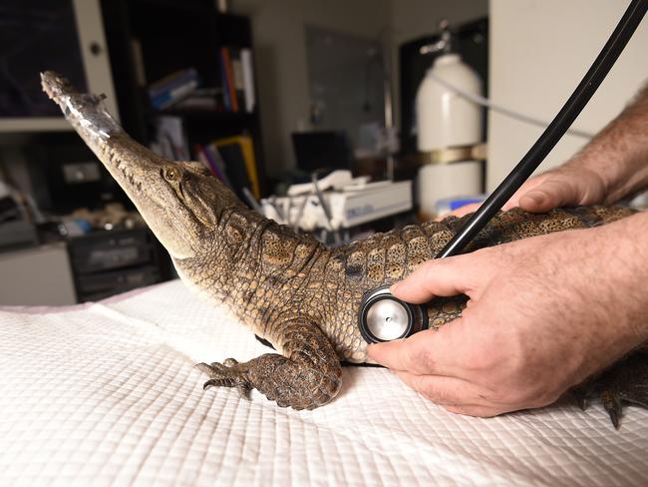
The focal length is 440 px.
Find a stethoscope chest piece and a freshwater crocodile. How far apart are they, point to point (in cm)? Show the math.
Stethoscope chest piece: pixel (389, 316), depth ≈ 27.3 cm
Freshwater crocodile: pixel (295, 266), depth ≈ 33.0 cm
Offset across the image ≈ 6.7 cm
Depth offset = 33.0 − 27.3 = 5.7 cm
Distance = √(offset across the image² + depth offset²) = √(6.7² + 5.7²) = 8.8 cm
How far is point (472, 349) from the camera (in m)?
0.215
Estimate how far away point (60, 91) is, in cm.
35.4
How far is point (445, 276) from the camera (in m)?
0.239
